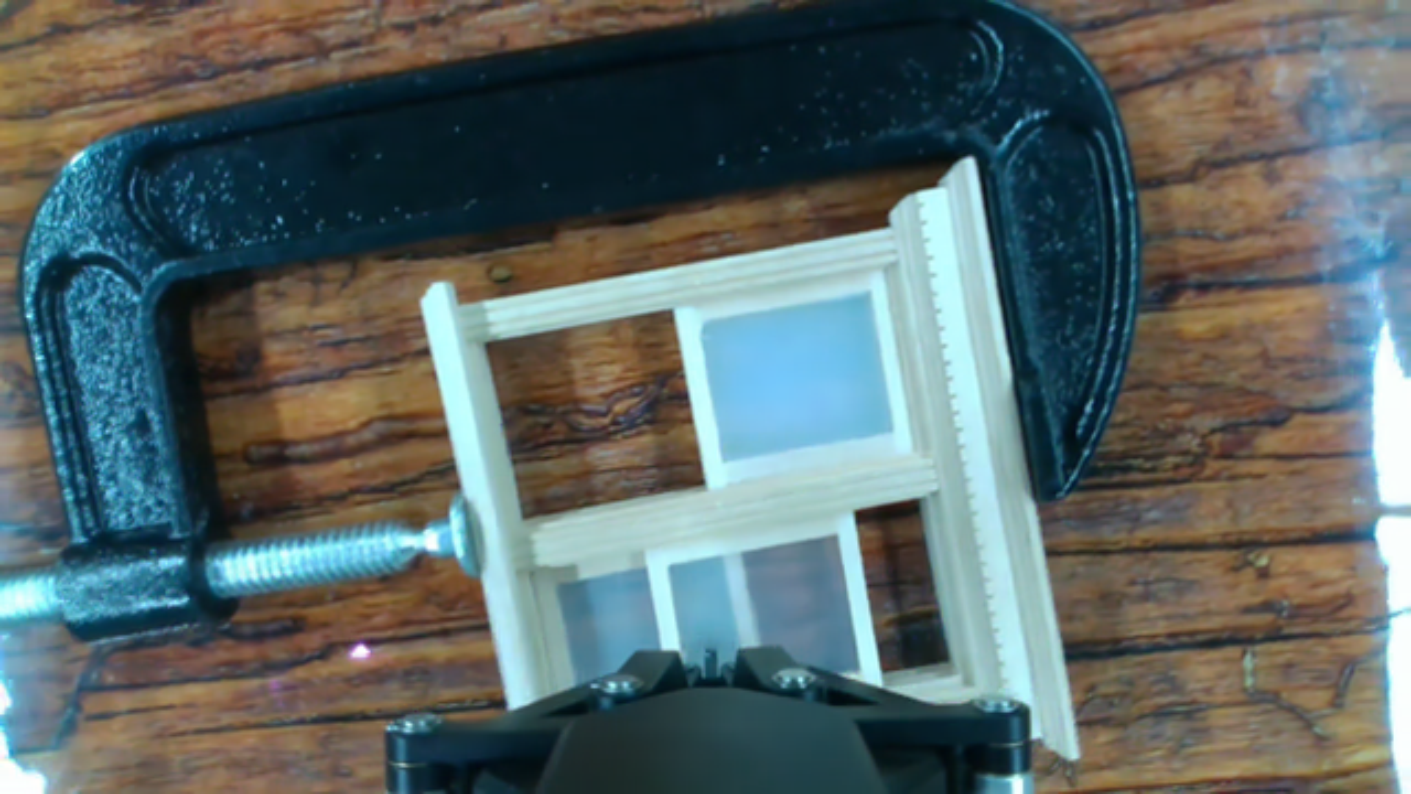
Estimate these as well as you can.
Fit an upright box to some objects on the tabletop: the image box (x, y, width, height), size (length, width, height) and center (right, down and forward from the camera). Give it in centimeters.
wooden miniature window frame: [423, 161, 655, 598], [15.0, 14.7, 2.4], [1.2, 3.0, 27.4] cm

